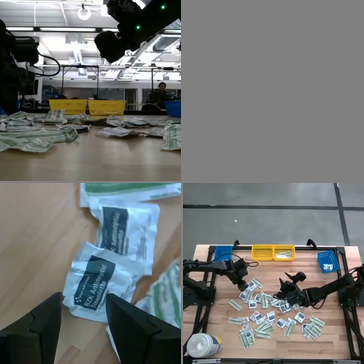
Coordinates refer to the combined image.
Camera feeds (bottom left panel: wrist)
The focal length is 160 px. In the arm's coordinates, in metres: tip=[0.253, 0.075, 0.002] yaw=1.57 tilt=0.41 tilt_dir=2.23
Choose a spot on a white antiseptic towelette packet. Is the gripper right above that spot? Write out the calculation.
White antiseptic towelette packet: at (96, 284)
Where the gripper would land: (85, 303)
Error right in the image ≈ 0.007 m
Error up in the image ≈ 0.012 m
Image right, in the arm's axes = (cos(yaw), sin(yaw)) = (cos(1.57), sin(1.57)) = (0.001, 1.000)
Image up, in the arm's axes = (-sin(yaw), cos(yaw)) = (-1.000, 0.001)
Move = error right × image right + error up × image up = 0.007 × (0.001, 1.000) + 0.012 × (-1.000, 0.001) = (-0.012, 0.007) m
Target = tip + move = (0.253, 0.075) + (-0.012, 0.007) = (0.241, 0.082) m
Distance to move = √((-0.012)² + 0.007²) = 0.014 m
Lined up (within 0.02 m)? 0.014 < 0.02, so yes
